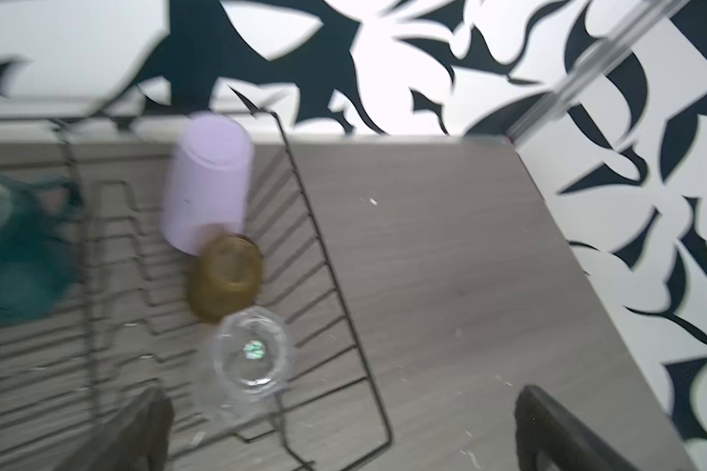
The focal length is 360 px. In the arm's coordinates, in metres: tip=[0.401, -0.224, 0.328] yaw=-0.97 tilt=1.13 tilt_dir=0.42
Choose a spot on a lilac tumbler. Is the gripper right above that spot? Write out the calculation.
Lilac tumbler: at (206, 182)
Spot straight below the gripper: (219, 462)
Offset right in the image ≈ -0.058 m
Offset up in the image ≈ 0.180 m
Image right, in the arm's axes = (cos(yaw), sin(yaw)) = (cos(-0.97), sin(-0.97)) = (0.565, -0.825)
Image up, in the arm's axes = (-sin(yaw), cos(yaw)) = (0.825, 0.565)
Move = offset right × image right + offset up × image up = -0.058 × (0.565, -0.825) + 0.180 × (0.825, 0.565) = (0.116, 0.150) m
Target = tip + move = (0.401, -0.224) + (0.116, 0.150) = (0.517, -0.074) m
Length of the move = √(0.116² + 0.150²) = 0.190 m
Lined up (within 0.02 m)? 0.190 ≥ 0.02, so no
